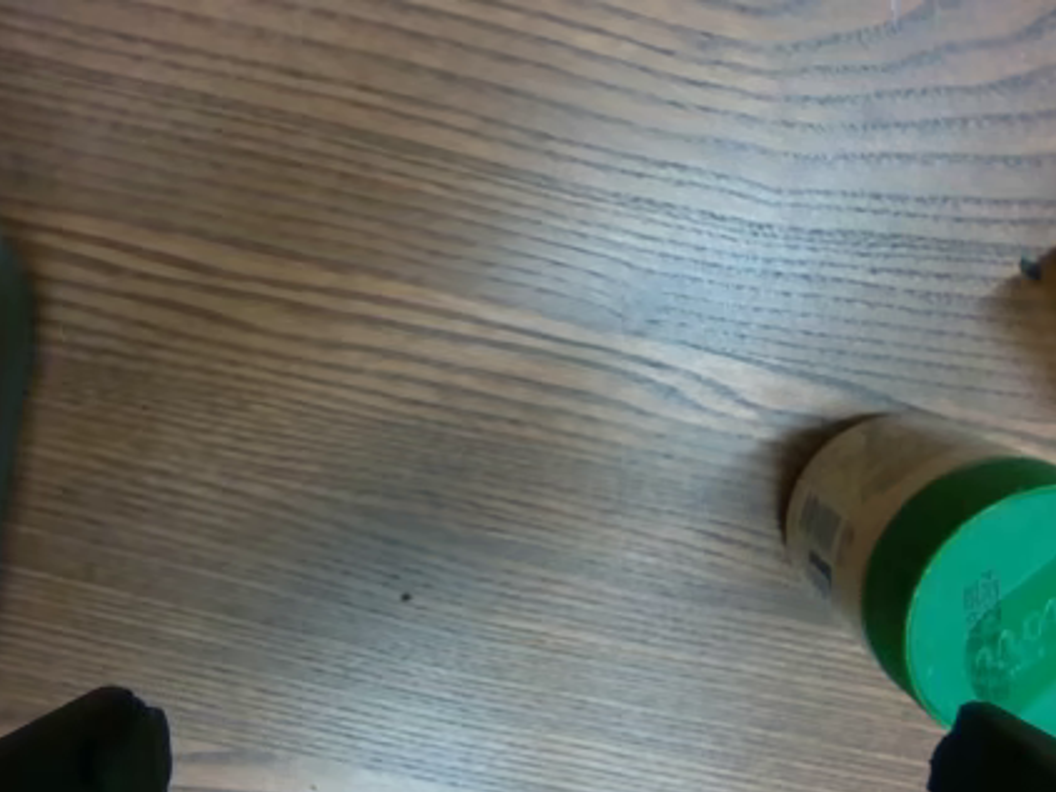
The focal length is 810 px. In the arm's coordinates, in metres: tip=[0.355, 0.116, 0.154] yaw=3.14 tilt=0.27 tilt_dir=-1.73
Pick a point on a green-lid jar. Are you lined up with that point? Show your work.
Green-lid jar: at (999, 570)
Spot straight below the gripper: (519, 460)
Gap right in the picture ≈ 0.105 m
Gap up in the picture ≈ -0.008 m
Picture right, in the arm's axes = (cos(yaw), sin(yaw)) = (cos(3.14), sin(3.14)) = (-1.000, 0.002)
Picture up, in the arm's axes = (-sin(yaw), cos(yaw)) = (-0.002, -1.000)
Move = gap right × picture right + gap up × picture up = 0.105 × (-1.000, 0.002) + (-0.008) × (-0.002, -1.000) = (-0.105, 0.008) m
New position = tip + move = (0.355, 0.116) + (-0.105, 0.008) = (0.250, 0.124) m
Distance to move = √((-0.105)² + 0.008²) = 0.105 m
Lined up (within 0.02 m)? 0.105 ≥ 0.02, so no
